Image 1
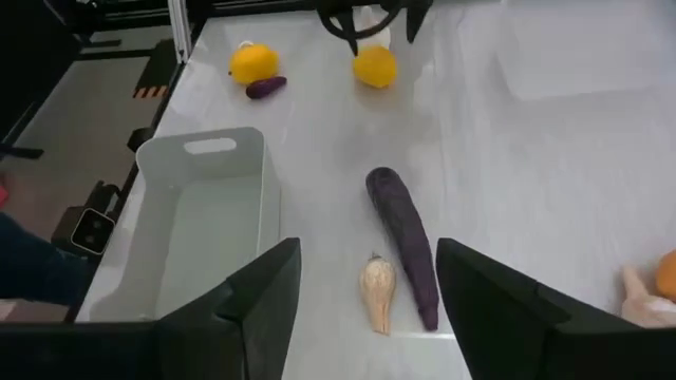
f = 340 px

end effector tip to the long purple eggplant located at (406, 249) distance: 222mm
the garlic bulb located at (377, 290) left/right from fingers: 23mm right
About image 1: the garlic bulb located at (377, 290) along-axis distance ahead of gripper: 158mm
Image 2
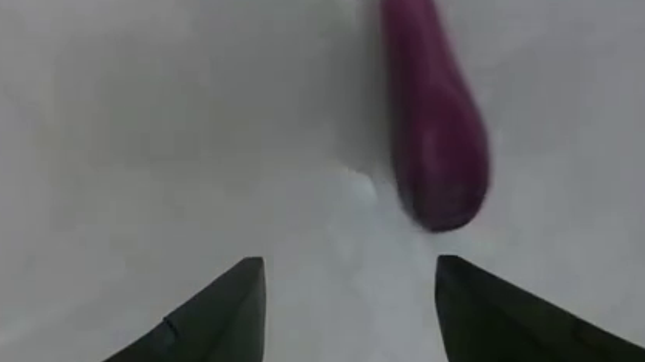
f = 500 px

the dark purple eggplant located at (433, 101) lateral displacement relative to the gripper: 21mm right
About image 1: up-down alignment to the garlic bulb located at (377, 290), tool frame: 132mm down
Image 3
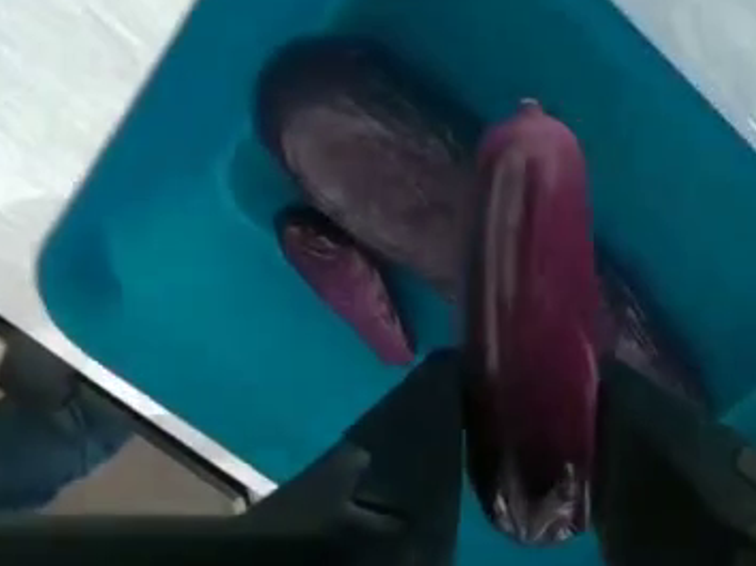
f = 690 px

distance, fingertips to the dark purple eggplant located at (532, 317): 23mm
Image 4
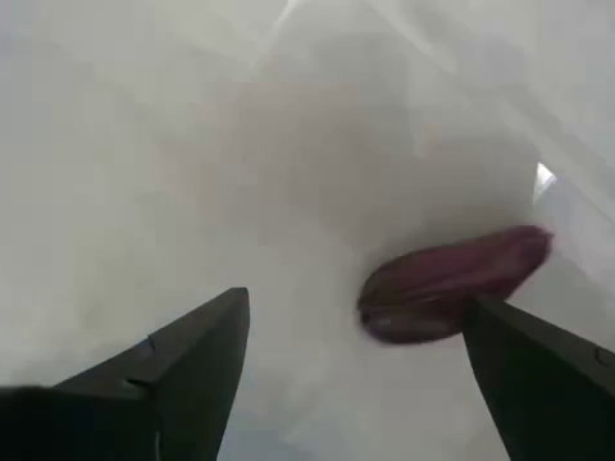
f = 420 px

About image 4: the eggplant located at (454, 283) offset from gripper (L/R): 30mm right
